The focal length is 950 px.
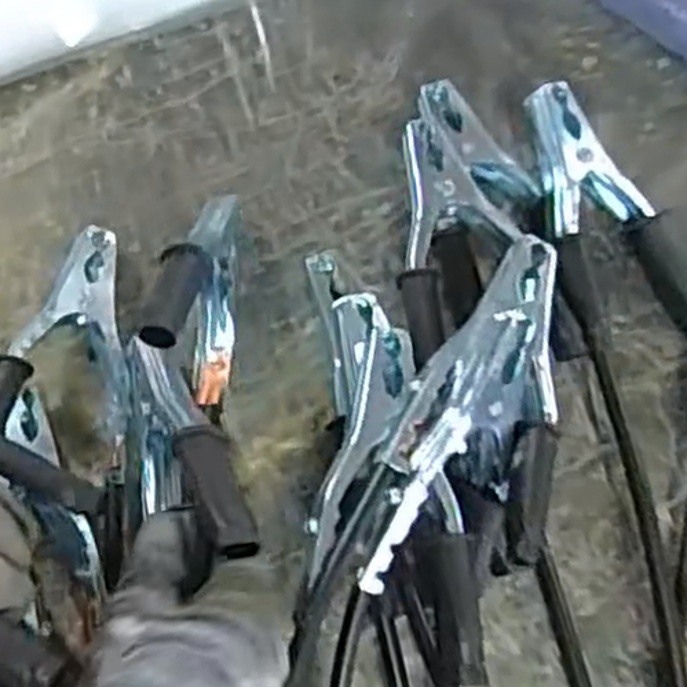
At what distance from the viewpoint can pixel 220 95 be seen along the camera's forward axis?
0.55 metres

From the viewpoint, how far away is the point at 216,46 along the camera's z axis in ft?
1.85

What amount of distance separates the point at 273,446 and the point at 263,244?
0.11 m

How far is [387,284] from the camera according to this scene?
52.4cm

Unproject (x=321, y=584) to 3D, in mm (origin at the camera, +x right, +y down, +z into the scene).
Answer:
(-12, 101, 415)

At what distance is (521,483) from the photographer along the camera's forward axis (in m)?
0.44

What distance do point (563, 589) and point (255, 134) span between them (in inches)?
11.55

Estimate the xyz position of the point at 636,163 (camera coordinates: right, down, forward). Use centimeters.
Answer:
(16.7, -10.7, 56.9)

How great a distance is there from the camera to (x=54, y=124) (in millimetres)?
536

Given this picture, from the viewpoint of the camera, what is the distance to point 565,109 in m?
0.52

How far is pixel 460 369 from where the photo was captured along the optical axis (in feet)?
1.42

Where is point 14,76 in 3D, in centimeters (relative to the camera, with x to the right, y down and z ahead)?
(-19.8, -16.0, 53.8)

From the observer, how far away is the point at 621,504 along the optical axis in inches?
19.83

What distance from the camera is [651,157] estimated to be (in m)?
0.57

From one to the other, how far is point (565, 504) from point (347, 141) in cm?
23.0
